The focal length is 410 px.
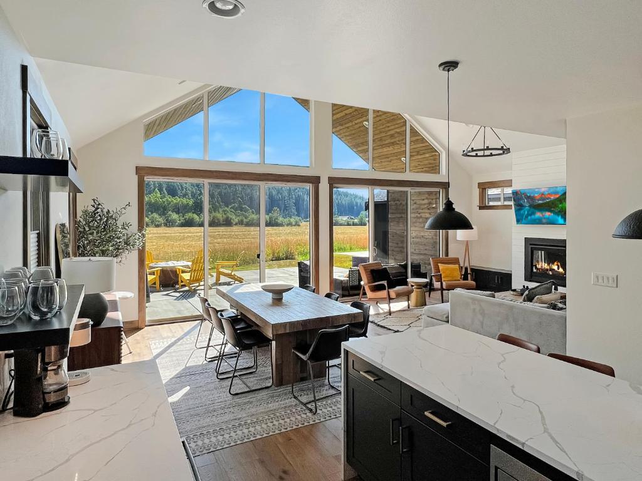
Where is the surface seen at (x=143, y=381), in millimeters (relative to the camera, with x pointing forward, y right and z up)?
(1803, -777, -618)

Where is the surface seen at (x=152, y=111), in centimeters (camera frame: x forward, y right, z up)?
(621, -255, 195)

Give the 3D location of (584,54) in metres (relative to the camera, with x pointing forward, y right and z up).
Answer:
(2.21, 1.42, 1.00)

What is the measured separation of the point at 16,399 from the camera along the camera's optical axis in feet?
4.77

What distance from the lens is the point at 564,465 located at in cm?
125

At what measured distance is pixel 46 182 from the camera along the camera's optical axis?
134 centimetres

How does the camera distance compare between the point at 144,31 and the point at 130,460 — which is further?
the point at 144,31

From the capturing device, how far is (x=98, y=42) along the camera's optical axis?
2.07 meters

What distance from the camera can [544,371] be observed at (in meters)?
2.04

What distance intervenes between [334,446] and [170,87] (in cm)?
449

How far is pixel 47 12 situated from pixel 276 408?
10.0 feet

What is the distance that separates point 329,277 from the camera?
770 centimetres

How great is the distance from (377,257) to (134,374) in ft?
22.7

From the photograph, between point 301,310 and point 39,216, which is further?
point 301,310

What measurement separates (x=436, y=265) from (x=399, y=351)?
21.1ft

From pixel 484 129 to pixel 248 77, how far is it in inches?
244

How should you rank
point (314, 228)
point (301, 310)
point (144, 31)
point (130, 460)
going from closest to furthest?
point (130, 460) → point (144, 31) → point (301, 310) → point (314, 228)

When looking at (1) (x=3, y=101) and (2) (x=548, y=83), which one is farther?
(2) (x=548, y=83)

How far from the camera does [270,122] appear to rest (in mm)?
7246

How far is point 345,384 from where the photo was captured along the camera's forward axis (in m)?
2.49

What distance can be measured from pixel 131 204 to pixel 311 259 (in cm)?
315

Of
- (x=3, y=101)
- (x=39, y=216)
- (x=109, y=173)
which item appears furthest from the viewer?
(x=109, y=173)

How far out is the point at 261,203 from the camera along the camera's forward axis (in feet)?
23.3
